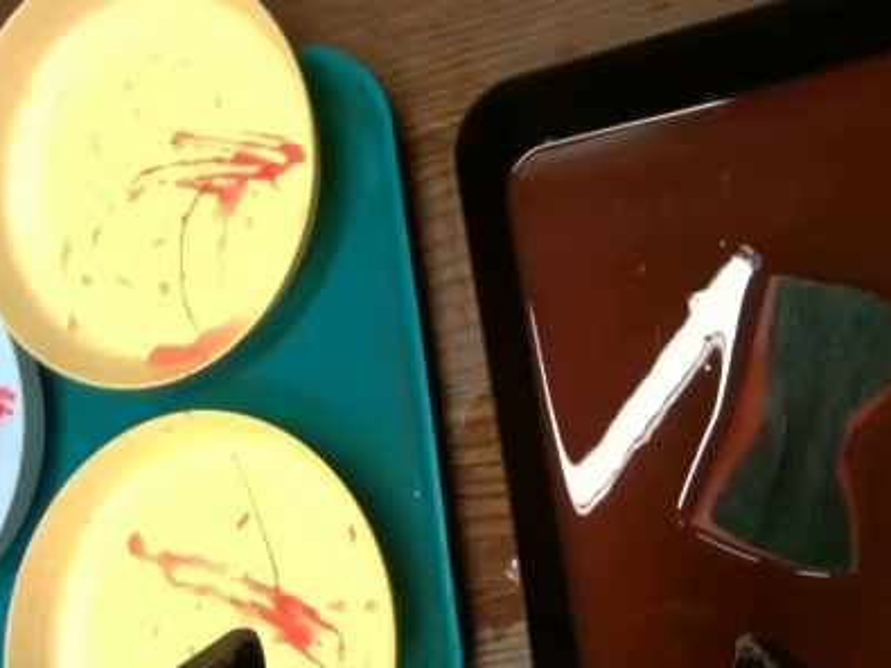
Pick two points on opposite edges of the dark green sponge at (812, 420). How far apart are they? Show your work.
Real span ≈ 8.8 cm
Edge pixels: (769, 554), (855, 290)
Span in the image = sqrt((855 - 769)^2 + (554 - 290)^2) = 278 px
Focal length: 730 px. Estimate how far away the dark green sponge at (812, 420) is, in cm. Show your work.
Depth = focal length * real span / span in the image = 730 * 8.8 / 278 = 23.1 cm
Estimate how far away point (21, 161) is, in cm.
33.4
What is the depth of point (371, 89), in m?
0.295
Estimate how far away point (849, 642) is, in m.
0.245
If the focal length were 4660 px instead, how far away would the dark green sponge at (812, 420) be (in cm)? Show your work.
Depth = focal length * real span / span in the image = 4660 * 8.8 / 278 = 147.5 cm
